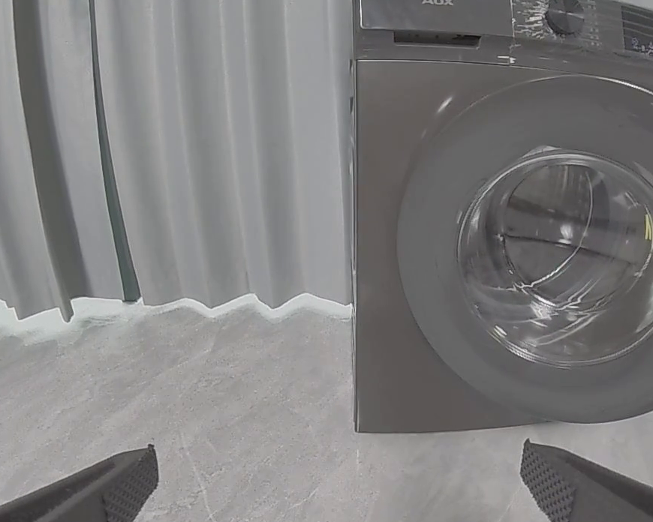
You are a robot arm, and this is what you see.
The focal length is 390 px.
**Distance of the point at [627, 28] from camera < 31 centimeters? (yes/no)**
no

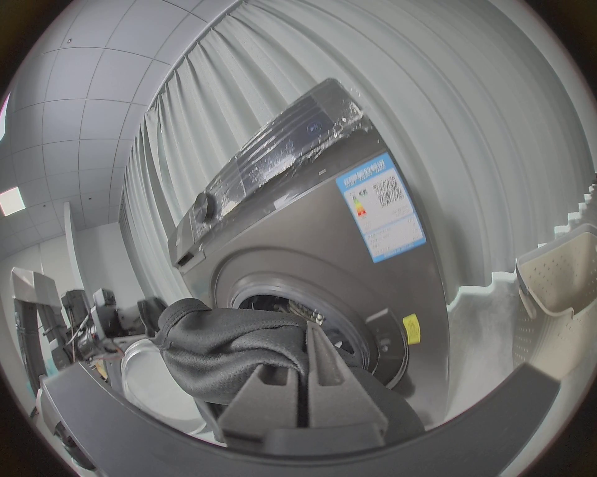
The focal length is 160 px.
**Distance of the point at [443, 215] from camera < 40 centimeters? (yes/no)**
no

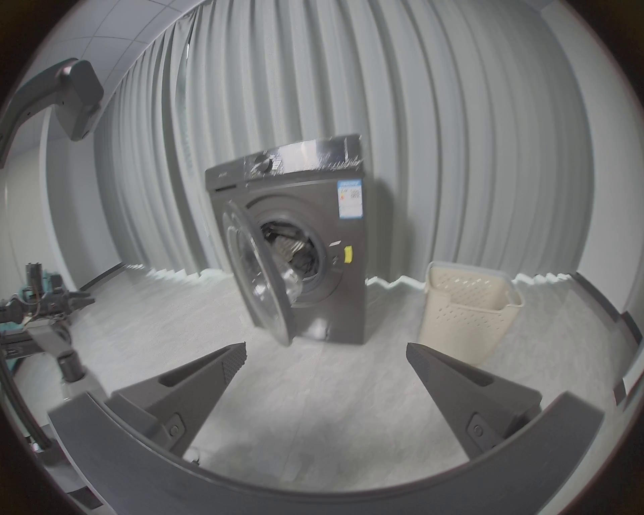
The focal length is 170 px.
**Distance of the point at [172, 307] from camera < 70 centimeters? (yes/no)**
no

